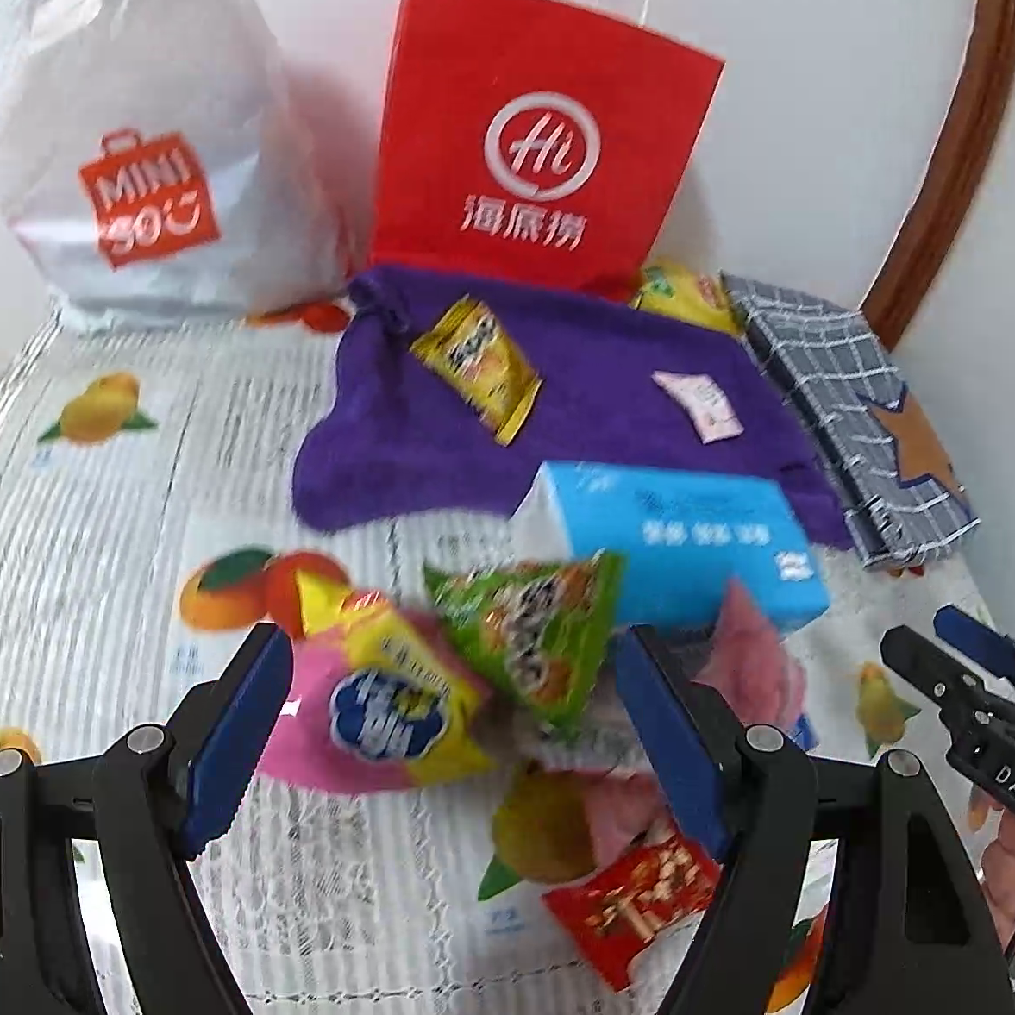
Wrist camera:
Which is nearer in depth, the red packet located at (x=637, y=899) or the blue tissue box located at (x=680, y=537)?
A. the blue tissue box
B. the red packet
B
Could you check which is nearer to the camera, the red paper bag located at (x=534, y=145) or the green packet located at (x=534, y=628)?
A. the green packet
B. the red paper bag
A
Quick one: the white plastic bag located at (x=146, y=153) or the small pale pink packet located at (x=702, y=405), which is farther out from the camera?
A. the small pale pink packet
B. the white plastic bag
A
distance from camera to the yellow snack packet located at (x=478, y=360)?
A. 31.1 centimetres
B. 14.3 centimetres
A
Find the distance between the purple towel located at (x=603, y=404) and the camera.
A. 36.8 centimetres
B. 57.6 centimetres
A
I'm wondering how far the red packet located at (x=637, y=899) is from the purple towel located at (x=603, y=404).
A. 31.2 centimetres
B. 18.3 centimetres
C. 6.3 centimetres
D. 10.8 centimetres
A
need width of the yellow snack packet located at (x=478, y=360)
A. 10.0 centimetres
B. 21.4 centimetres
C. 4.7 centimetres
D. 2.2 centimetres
C
